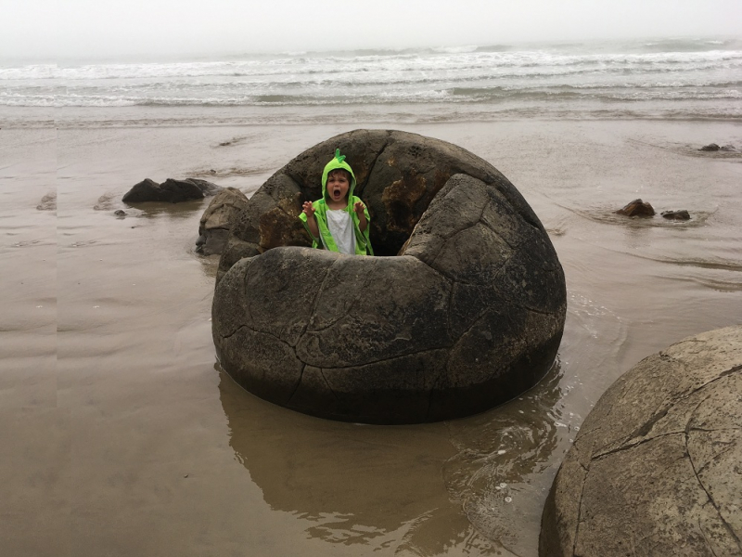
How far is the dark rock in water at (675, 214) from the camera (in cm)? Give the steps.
Endpoints: (661, 215), (690, 215)
Real size ≈ 31.7 cm
Size in the image = 690 - 661 = 29 px
Focal length ≈ 680 px
Depth = focal length * real size / size in the image = 680 * 31.7 / 29 = 743.3 cm
